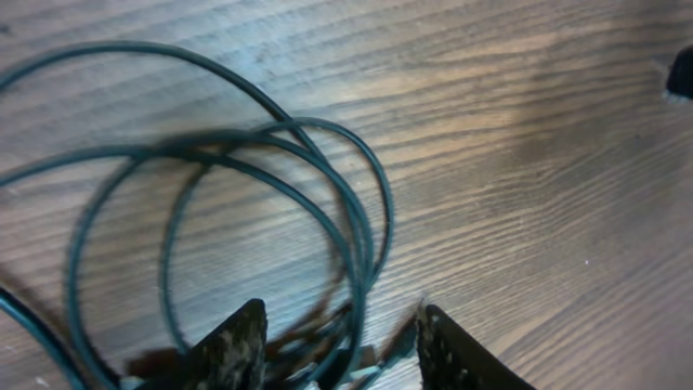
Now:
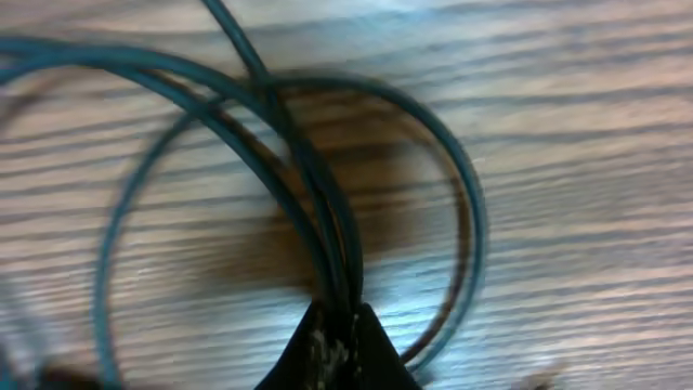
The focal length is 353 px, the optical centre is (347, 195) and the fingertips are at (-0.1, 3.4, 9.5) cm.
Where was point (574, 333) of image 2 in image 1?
[427, 273]
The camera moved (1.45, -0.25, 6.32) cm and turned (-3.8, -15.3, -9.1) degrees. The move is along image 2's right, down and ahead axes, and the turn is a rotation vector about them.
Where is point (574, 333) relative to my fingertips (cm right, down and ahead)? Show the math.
In image 1: (427, 273)
Lens distortion: small
Without the rotation = (427, 273) rotated by (3.8, 15.3, 9.1) degrees = (519, 276)
Disparity in y = 276 - 333 = -57 px
Pixels from centre = 276 - 195 = 81 px
Depth = (focal length * move down - pixels from centre * move ahead) / disparity = (353 * (-0.25) - 81 * 6.32) / (-57) = (-88.25 - 511.92) / (-57) = -600.17 / (-57) = 10.5 cm
Right of the camera = (x - centre x) * depth / focal length = (574 - 347) * 10.5 / 353 = 6.8 cm
Down from the camera = (y - centre y) * depth / focal length = (333 - 195) * 10.5 / 353 = 4.1 cm
Offset = (right, down, depth) - fingertips = (6.8, 4.1, 10.5) - (-0.1, 3.4, 9.5) = (6.9, 0.7, 1.0) cm
Would the fingertips close on that exact spot? no
